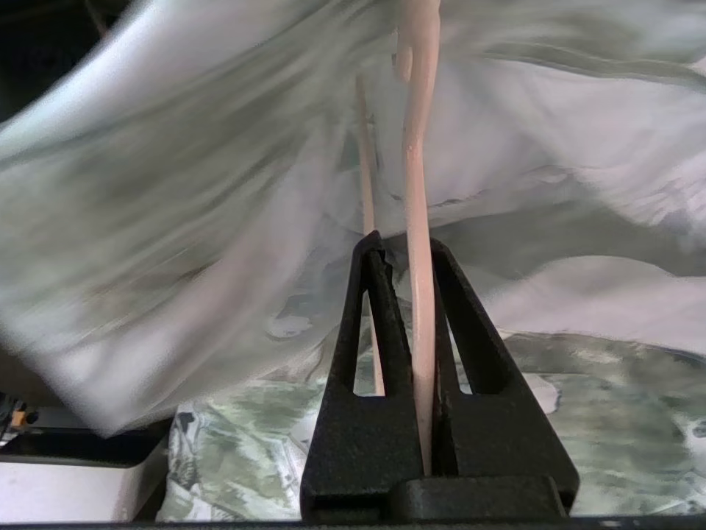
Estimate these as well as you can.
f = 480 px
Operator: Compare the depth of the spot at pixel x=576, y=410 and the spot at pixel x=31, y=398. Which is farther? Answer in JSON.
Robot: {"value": "spot at pixel x=31, y=398"}
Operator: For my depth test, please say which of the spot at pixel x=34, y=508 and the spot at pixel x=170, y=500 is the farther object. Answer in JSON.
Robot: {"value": "spot at pixel x=34, y=508"}
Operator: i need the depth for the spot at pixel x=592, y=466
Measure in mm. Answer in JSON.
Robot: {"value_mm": 211}
